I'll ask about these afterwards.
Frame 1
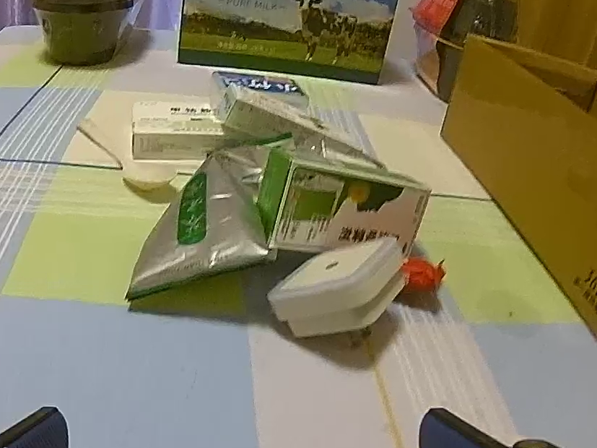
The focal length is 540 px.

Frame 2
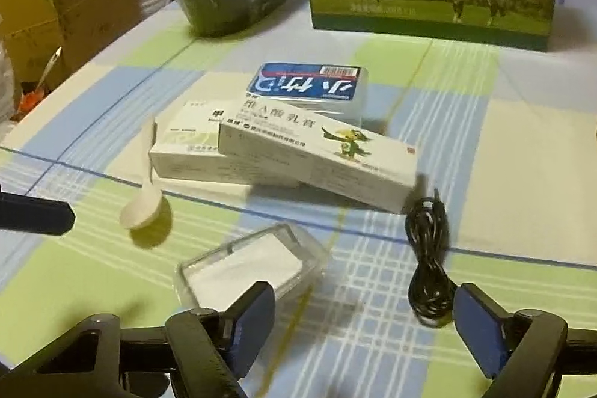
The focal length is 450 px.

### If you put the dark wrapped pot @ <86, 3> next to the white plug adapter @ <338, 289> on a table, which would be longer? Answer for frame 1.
the dark wrapped pot

